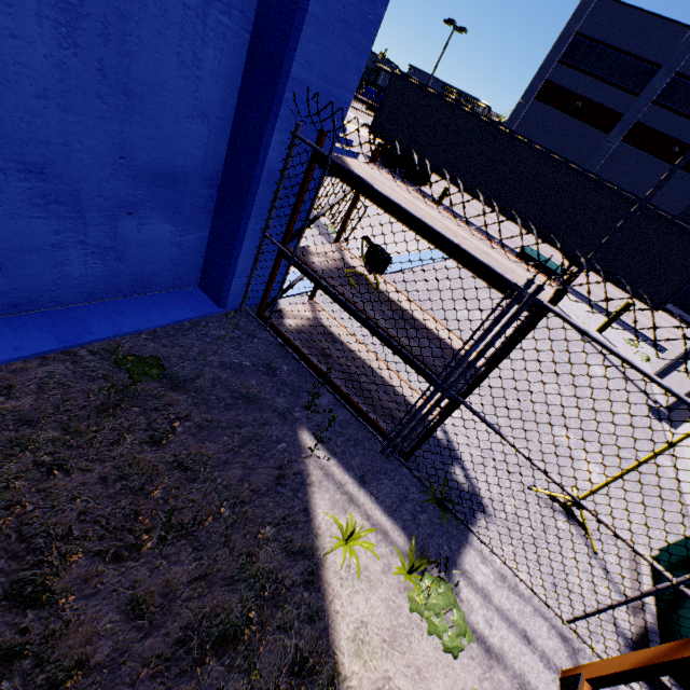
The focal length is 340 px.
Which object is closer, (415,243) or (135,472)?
(135,472)

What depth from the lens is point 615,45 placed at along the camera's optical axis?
26531 mm

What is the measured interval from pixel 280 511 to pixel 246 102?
3578 millimetres

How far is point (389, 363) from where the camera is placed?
4.98 metres

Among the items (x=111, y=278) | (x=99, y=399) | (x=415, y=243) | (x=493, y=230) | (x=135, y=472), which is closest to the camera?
(x=135, y=472)

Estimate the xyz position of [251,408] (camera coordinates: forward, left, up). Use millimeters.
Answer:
(3398, 919, -621)

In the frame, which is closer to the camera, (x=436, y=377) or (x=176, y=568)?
(x=176, y=568)

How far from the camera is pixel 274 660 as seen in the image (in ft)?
6.88

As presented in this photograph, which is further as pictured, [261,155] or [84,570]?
[261,155]

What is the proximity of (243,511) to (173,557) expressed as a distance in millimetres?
534

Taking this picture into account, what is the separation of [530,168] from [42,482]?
17.6 metres

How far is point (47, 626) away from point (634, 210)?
13.5 meters

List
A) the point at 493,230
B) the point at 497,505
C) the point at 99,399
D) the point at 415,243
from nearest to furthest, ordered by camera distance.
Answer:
the point at 99,399 → the point at 497,505 → the point at 415,243 → the point at 493,230

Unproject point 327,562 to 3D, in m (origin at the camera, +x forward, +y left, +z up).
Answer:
(2.64, 0.14, -1.66)

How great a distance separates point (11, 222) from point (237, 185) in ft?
5.95

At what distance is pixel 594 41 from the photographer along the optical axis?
2711cm

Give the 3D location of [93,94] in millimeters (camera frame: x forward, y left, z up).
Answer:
(2432, 1774, 1767)

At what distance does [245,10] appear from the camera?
277 centimetres

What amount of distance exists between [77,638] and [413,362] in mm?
2801

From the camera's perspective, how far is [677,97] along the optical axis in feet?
83.7

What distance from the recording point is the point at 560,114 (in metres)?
29.5

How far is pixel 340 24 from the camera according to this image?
9.47 feet

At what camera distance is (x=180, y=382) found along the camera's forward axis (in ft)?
10.7
